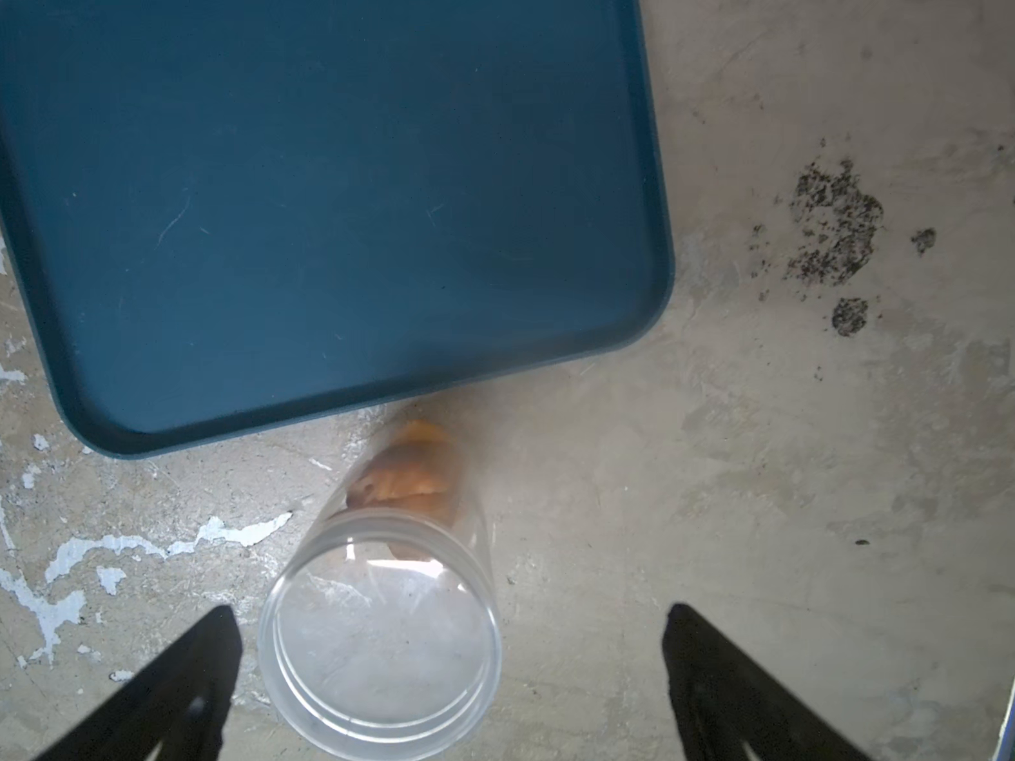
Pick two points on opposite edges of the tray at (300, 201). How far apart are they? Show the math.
Physical span ≈ 30.8 cm
Edges: (3, 235), (657, 143)
Apparent span = √((657 − 3)² + (235 − 143)²) = 660 px
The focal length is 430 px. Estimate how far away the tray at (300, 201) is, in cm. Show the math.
Distance = focal length × physical span ÷ apparent span = 430 × 30.8 ÷ 660 = 20.1 cm
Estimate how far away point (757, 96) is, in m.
0.209
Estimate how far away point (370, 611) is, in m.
0.114
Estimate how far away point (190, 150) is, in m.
0.209
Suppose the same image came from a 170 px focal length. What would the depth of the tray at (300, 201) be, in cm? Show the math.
Distance = focal length × physical span ÷ apparent span = 170 × 30.8 ÷ 660 = 7.9 cm
